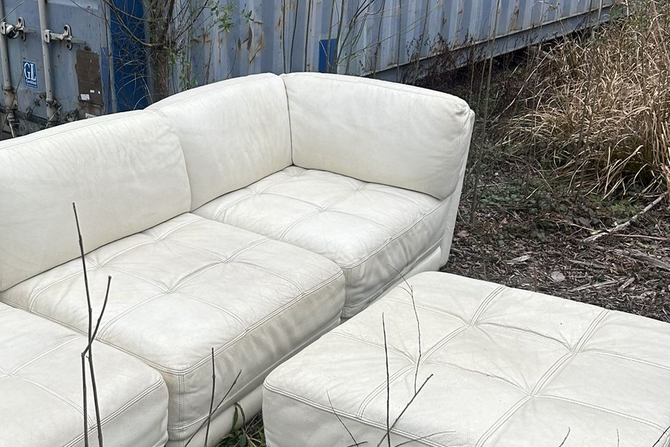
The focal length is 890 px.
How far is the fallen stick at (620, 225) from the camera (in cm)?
393.9
